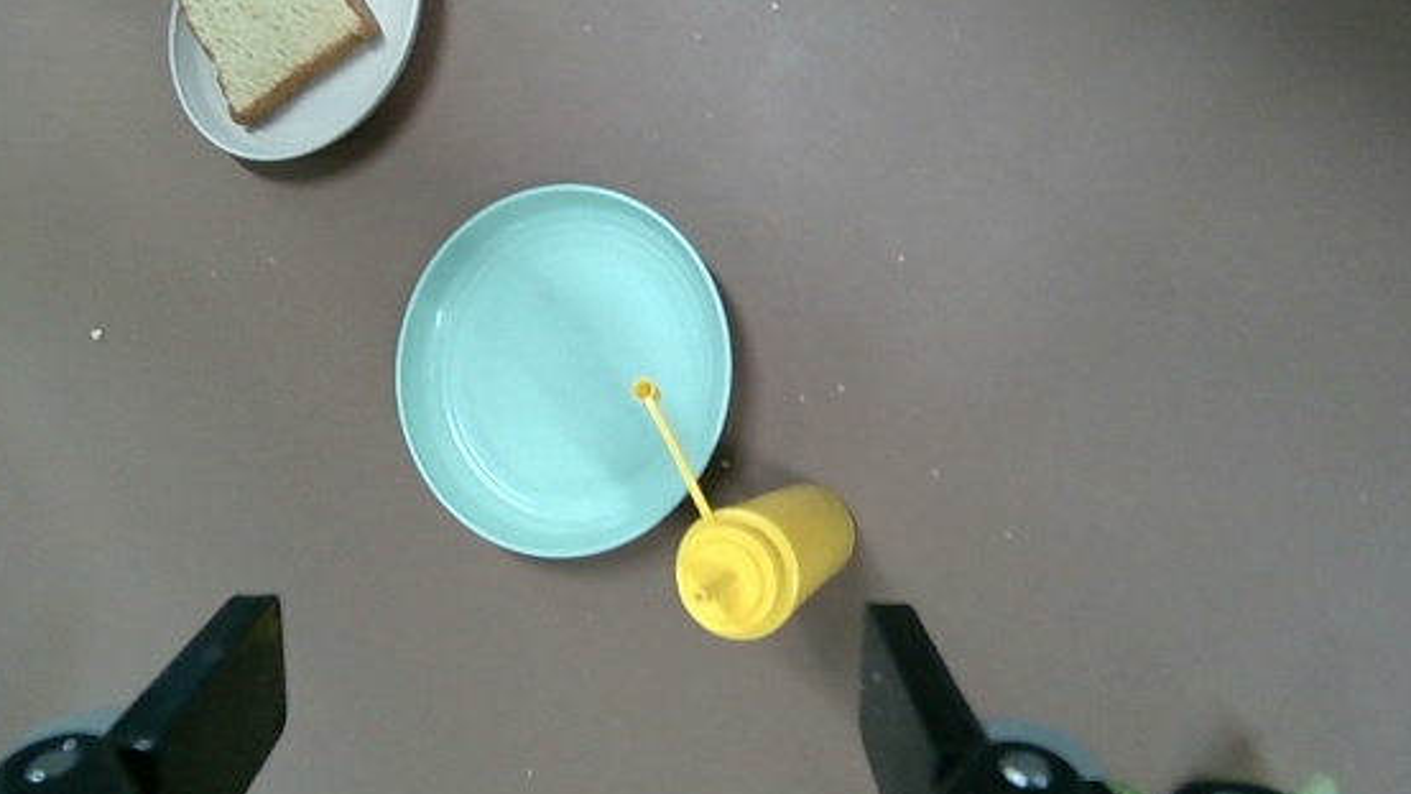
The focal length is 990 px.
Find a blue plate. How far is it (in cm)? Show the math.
Position in the image: (565, 297)
Endpoints: (563, 187), (563, 555)
Apparent size = 555 - 187 = 368 px
Physical size ≈ 19.6 cm
Depth = focal length * physical size / apparent size = 990 * 19.6 / 368 = 52.7 cm
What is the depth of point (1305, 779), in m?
0.41
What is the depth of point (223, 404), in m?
0.64
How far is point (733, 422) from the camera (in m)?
0.52
